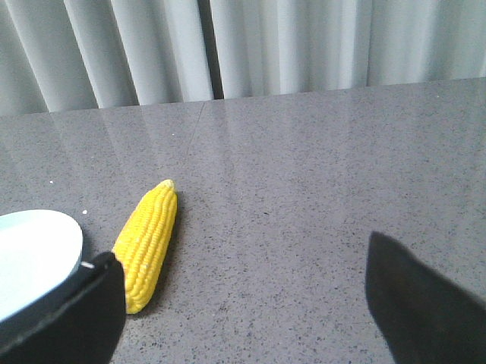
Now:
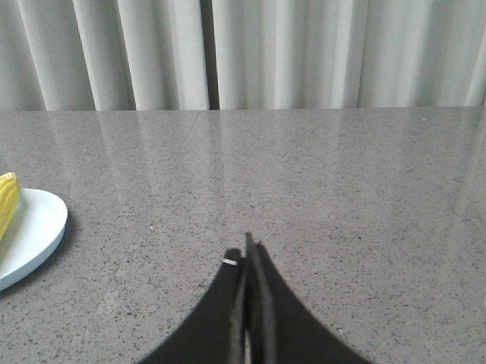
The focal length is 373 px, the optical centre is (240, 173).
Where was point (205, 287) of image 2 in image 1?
[226, 309]
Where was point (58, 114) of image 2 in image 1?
[62, 116]
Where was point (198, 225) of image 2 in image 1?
[213, 239]
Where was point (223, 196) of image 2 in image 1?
[236, 203]
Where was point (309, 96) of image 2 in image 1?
[316, 78]
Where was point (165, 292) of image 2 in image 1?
[187, 317]
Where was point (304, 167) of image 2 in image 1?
[316, 163]
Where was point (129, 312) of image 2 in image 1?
[154, 343]
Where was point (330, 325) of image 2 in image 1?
[354, 347]
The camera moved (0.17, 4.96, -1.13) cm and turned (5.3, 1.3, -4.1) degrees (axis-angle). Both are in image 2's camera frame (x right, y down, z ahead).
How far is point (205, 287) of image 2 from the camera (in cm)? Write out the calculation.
Same point in image 1: (226, 309)
Lens distortion: small
With the camera's turn undone = (226, 309) rotated by (-5.3, -1.3, 4.1) degrees = (205, 348)
Shift in y = 348 - 287 = 61 px
Pixels from centre = 348 - 173 = 175 px
Depth = (focal length * move down - pixels from centre * move ahead) / shift = (373 * 4.96 - 175 * (-1.13)) / 61 = (1850.08 - (-197.75)) / 61 = 2047.83 / 61 = 33.6 cm
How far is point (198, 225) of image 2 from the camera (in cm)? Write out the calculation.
Same point in image 1: (213, 239)
Lens distortion: small
With the camera's turn undone = (213, 239) rotated by (-5.3, -1.3, 4.1) degrees = (198, 273)
Shift in y = 273 - 225 = 48 px
Pixels from centre = 273 - 173 = 100 px
Depth = (focal length * move down - pixels from centre * move ahead) / shift = (373 * 4.96 - 100 * (-1.13)) / 48 = (1850.08 - (-113)) / 48 = 1963.08 / 48 = 40.9 cm
